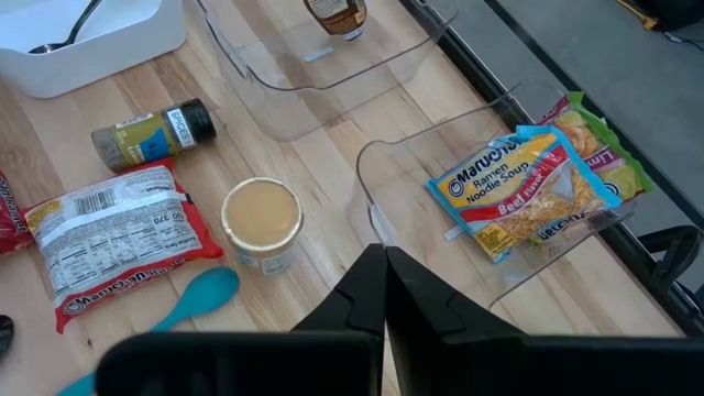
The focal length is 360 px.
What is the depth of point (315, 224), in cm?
38.5
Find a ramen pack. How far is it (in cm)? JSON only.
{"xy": [524, 185], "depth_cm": 34.9}
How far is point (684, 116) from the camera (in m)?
1.965
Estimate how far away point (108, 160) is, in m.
0.332
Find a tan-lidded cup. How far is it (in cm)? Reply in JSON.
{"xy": [270, 257], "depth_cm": 27.5}
